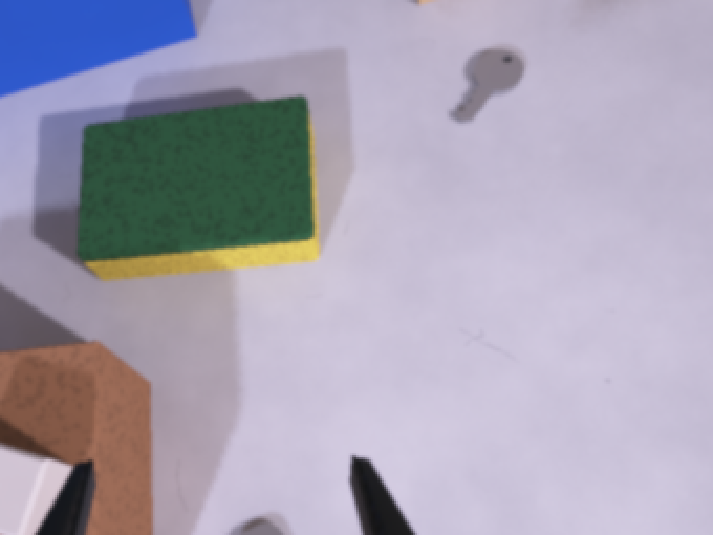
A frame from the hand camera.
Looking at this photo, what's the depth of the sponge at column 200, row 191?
Roughly 33.6 cm.
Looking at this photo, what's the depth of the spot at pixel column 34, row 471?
Roughly 23.2 cm.
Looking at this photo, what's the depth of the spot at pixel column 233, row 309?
Roughly 34.6 cm.
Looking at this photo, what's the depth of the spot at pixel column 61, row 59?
Roughly 38.7 cm.
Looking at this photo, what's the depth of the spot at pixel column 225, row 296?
Roughly 34.9 cm.
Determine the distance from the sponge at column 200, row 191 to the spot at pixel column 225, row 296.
Close to 4.9 cm.
